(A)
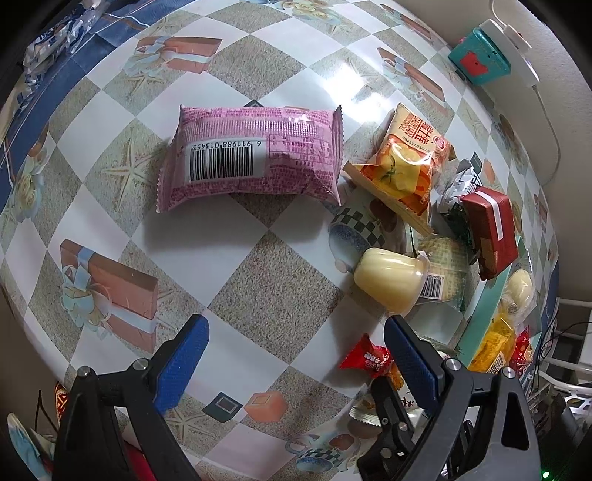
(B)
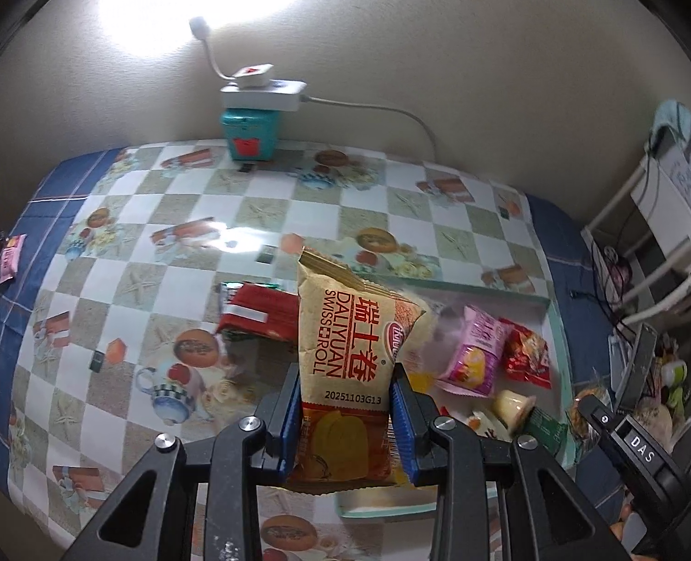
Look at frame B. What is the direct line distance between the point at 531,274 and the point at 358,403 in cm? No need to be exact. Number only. 39
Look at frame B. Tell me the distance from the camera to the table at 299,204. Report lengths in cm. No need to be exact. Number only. 36
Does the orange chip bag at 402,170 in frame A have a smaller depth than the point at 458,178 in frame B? Yes
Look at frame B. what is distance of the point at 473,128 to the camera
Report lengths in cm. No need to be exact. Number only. 40
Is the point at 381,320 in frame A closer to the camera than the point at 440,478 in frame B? No
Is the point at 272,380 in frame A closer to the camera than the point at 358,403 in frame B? No
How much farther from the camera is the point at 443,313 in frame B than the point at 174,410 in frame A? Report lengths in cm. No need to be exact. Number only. 19
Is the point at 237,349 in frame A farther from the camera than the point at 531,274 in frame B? No
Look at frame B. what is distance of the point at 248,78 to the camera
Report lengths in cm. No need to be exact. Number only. 29
